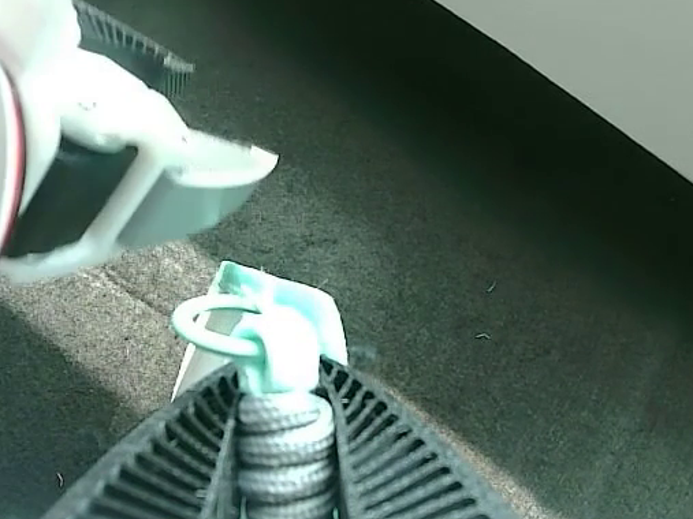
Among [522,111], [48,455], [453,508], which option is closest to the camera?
[453,508]

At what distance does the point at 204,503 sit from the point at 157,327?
0.869 feet

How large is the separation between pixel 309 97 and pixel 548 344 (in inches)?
8.59

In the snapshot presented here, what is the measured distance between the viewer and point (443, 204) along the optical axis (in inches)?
15.67

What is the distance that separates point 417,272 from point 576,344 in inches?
4.24

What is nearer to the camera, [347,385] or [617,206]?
[347,385]

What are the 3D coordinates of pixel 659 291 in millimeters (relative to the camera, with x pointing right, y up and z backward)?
(203, -21, -406)

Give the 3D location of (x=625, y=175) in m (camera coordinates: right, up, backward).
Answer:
(0.190, 0.057, -0.429)

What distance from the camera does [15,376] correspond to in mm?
320

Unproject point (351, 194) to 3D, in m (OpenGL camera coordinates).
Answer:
(0.003, 0.041, -0.389)

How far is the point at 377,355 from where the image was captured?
358 mm

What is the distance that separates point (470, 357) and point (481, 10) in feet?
0.766

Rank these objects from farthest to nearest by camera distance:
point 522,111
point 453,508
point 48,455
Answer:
point 522,111, point 48,455, point 453,508

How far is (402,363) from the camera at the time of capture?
1.178 ft

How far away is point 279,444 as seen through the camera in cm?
10.5

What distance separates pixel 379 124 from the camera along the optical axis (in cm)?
40.8

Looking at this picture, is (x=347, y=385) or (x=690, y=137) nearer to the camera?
(x=347, y=385)

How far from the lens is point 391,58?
42.6 centimetres

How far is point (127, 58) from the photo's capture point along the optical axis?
19.1cm

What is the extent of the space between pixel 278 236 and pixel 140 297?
8.7cm

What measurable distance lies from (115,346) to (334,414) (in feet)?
0.837

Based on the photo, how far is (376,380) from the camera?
353 millimetres

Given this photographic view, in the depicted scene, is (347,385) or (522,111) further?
(522,111)
